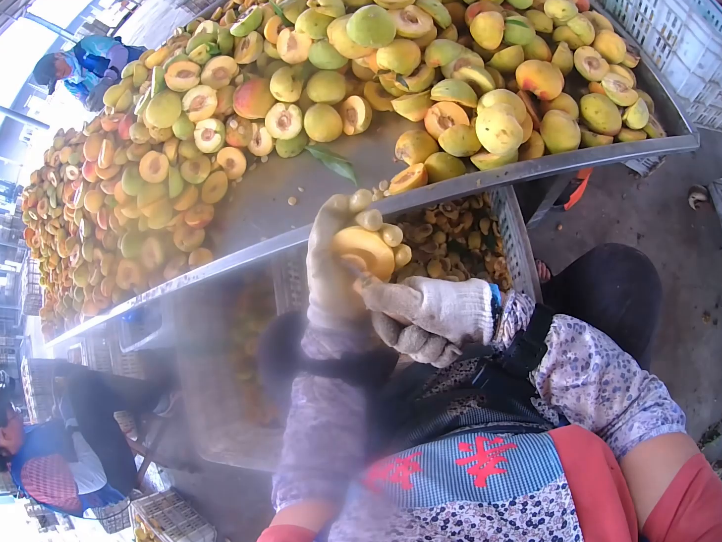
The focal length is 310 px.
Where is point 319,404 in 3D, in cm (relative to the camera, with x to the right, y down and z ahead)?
(-4.3, 13.6, 29.0)

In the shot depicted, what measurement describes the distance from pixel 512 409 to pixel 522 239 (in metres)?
0.27

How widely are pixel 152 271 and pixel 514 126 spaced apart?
612mm

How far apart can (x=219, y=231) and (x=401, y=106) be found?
1.164ft

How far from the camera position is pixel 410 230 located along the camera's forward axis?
643 mm

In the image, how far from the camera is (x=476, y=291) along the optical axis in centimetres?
26.6

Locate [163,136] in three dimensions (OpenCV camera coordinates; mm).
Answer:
(-348, -243, 417)

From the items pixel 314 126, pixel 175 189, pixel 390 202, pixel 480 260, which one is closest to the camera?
pixel 390 202

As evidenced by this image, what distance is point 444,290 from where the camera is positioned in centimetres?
27.2

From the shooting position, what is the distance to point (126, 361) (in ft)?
2.84

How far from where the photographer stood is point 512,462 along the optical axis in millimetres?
176

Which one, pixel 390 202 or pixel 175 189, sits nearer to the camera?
pixel 390 202

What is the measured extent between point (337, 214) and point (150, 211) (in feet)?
1.27

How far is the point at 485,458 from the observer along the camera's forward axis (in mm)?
190

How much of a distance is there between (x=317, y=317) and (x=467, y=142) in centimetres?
26.0

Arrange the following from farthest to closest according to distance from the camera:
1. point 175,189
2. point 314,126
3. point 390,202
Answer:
point 175,189, point 314,126, point 390,202

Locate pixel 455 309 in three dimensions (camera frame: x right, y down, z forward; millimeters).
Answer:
(85, 34, 261)

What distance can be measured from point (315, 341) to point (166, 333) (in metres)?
0.76

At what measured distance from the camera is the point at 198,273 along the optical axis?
421 mm

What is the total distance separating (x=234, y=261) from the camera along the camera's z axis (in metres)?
0.40

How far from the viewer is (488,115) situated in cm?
27.5
